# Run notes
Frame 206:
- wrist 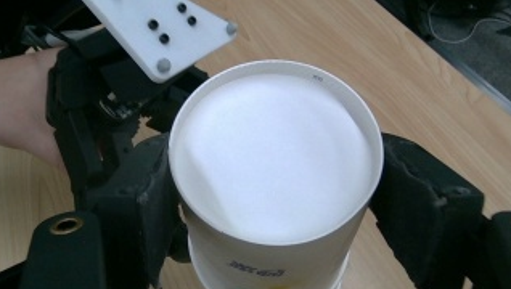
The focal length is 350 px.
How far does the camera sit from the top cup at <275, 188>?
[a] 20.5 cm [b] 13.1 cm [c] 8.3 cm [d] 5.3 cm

c

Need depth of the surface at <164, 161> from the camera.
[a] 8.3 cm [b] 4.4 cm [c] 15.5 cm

a

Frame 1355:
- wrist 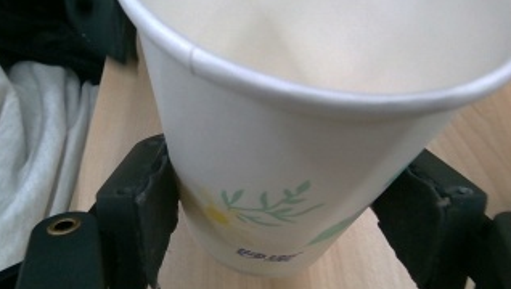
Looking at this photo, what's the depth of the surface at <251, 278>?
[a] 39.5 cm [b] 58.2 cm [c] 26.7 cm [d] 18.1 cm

d

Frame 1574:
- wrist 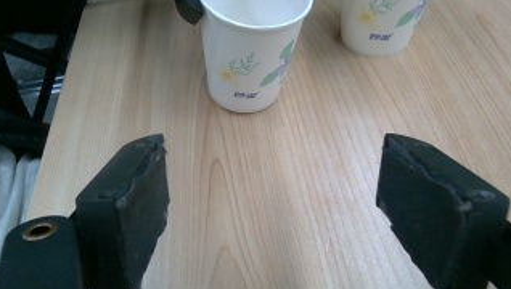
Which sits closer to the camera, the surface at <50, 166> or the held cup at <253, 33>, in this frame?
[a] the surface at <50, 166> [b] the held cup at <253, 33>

b

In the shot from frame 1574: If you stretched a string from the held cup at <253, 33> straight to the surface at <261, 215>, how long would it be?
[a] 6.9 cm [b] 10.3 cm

b

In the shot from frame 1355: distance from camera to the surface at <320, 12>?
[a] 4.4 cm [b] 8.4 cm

b

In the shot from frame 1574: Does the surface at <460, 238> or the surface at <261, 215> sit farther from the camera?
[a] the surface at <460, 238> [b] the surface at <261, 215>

b

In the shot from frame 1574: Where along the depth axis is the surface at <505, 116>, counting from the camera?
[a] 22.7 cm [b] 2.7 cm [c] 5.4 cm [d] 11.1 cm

a

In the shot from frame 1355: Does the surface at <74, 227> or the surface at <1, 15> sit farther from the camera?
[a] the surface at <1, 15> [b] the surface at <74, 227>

a

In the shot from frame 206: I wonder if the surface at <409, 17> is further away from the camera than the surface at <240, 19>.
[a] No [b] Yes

b

